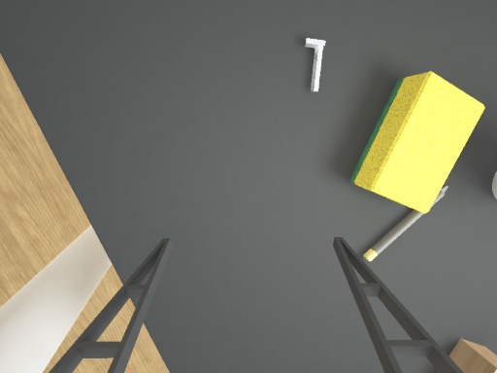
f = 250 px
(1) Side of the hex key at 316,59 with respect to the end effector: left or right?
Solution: right
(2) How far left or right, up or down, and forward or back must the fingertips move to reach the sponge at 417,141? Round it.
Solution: right 5 inches, then up 1 inch, then forward 4 inches
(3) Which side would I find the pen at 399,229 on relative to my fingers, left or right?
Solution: right
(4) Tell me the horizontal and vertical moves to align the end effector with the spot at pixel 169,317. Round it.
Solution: left 3 inches, then down 5 inches
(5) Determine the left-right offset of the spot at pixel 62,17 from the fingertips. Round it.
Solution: left 5 inches
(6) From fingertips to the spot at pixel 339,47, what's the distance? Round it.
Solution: 7 inches
